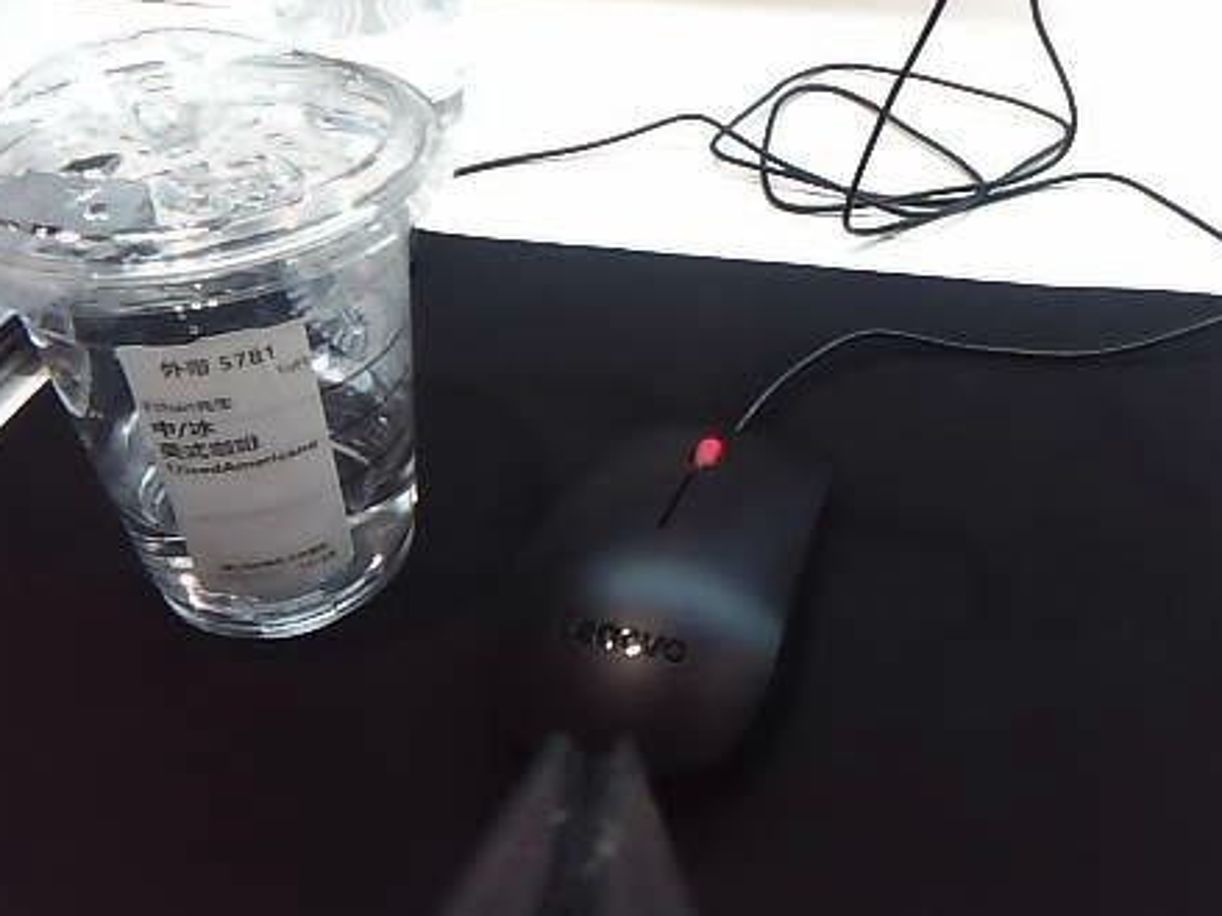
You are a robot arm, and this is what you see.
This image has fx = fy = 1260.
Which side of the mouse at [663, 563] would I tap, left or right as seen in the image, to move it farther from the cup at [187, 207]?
left
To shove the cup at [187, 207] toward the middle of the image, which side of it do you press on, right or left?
left
